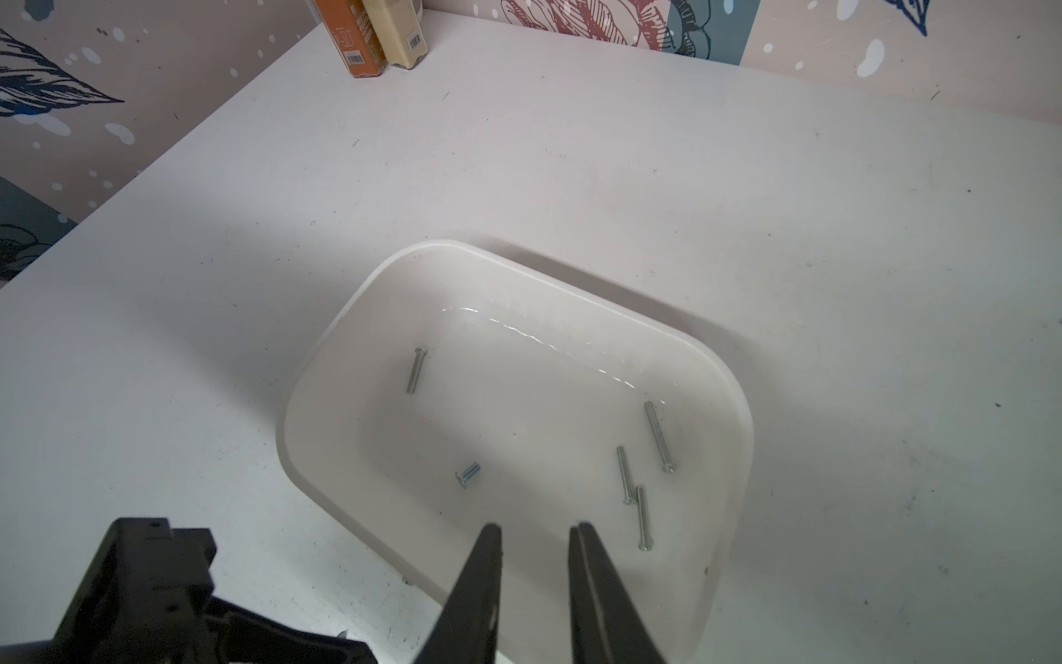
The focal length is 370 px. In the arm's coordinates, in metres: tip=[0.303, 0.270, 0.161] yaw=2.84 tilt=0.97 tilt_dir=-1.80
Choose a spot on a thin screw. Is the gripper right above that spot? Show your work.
Thin screw: pixel (650, 409)
Where the gripper would land: (557, 546)
Offset right in the picture ≈ 0.066 m
Offset up in the picture ≈ 0.078 m
Picture right, in the arm's axes = (cos(yaw), sin(yaw)) = (cos(2.84), sin(2.84)) = (-0.955, 0.297)
Picture up, in the arm's axes = (-sin(yaw), cos(yaw)) = (-0.297, -0.955)
Move = offset right * picture right + offset up * picture up = 0.066 * (-0.955, 0.297) + 0.078 * (-0.297, -0.955) = (-0.086, -0.055) m
New position = tip + move = (0.303, 0.270) + (-0.086, -0.055) = (0.217, 0.215) m
Distance to move = sqrt((-0.086)^2 + (-0.055)^2) = 0.102 m
Lined up (within 0.02 m)? 0.102 >= 0.02, so no
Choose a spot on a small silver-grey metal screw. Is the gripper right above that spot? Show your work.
Small silver-grey metal screw: pixel (621, 452)
Where the gripper would land: (557, 546)
Offset right in the picture ≈ 0.044 m
Offset up in the picture ≈ 0.051 m
Picture right, in the arm's axes = (cos(yaw), sin(yaw)) = (cos(2.84), sin(2.84)) = (-0.955, 0.297)
Picture up, in the arm's axes = (-sin(yaw), cos(yaw)) = (-0.297, -0.955)
Move = offset right * picture right + offset up * picture up = 0.044 * (-0.955, 0.297) + 0.051 * (-0.297, -0.955) = (-0.057, -0.036) m
New position = tip + move = (0.303, 0.270) + (-0.057, -0.036) = (0.246, 0.234) m
Distance to move = sqrt((-0.057)^2 + (-0.036)^2) = 0.067 m
Lined up (within 0.02 m)? 0.067 >= 0.02, so no
